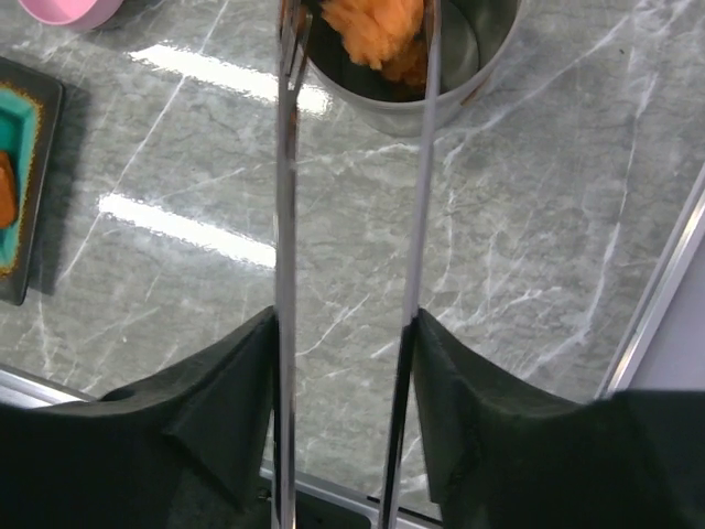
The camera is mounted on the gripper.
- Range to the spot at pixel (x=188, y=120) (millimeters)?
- Looks like 364 millimeters.
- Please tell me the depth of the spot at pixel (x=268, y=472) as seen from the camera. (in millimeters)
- I'd estimate 422 millimeters.
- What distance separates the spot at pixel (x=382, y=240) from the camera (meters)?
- 0.363 meters from the camera.
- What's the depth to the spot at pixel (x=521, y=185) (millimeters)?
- Its depth is about 340 millimeters.
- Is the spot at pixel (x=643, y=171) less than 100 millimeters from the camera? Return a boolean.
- False
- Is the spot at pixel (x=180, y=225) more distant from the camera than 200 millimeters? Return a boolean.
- True
